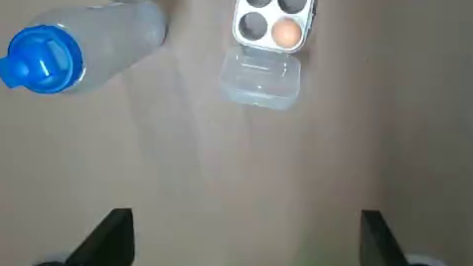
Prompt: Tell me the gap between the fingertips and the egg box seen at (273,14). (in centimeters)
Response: about 41.9cm

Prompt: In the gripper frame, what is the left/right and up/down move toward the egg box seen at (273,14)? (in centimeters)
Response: right: 0.7cm and up: 10.8cm

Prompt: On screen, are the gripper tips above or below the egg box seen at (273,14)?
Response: below

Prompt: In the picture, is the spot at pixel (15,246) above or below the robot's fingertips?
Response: below

